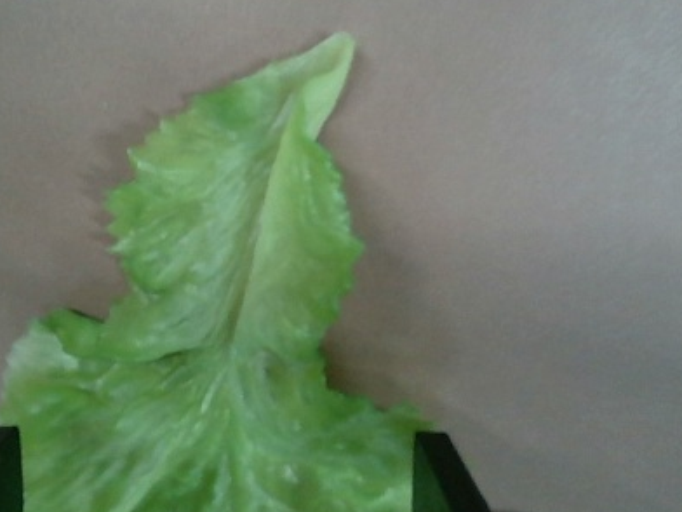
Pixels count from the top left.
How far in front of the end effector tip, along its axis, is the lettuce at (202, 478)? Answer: 0.6 cm
